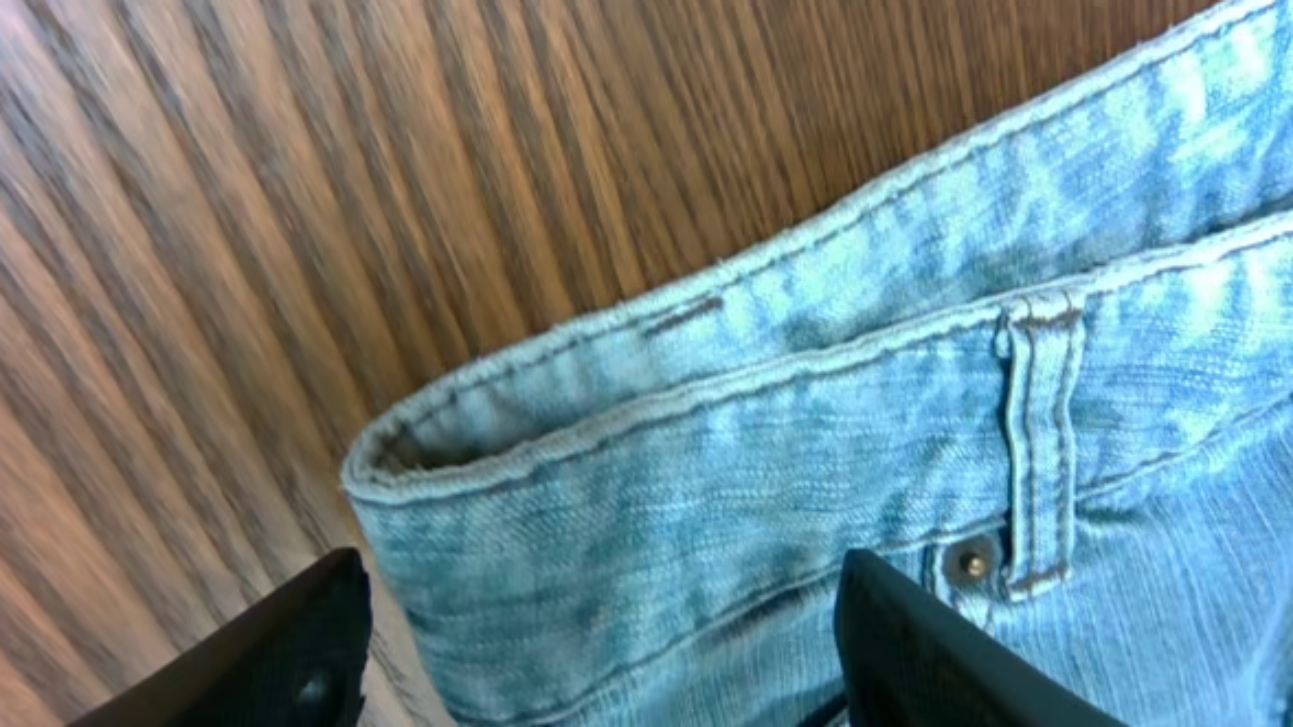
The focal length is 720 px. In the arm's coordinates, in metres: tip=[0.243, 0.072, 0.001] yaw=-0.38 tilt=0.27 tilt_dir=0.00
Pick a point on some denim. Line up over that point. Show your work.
Denim: pixel (995, 361)
Spot straight below the gripper: (601, 585)
Error right in the image ≈ 0.058 m
Error up in the image ≈ 0.027 m
Image right, in the arm's axes = (cos(yaw), sin(yaw)) = (cos(-0.38), sin(-0.38)) = (0.929, -0.371)
Image up, in the arm's axes = (-sin(yaw), cos(yaw)) = (0.371, 0.929)
Move = error right * image right + error up * image up = 0.058 * (0.929, -0.371) + 0.027 * (0.371, 0.929) = (0.064, 0.004) m
Target = tip + move = (0.243, 0.072) + (0.064, 0.004) = (0.307, 0.076) m
Length of the move = sqrt(0.064^2 + 0.004^2) = 0.064 m
Lined up to begin with (within 0.02 m)? 0.064 >= 0.02, so no
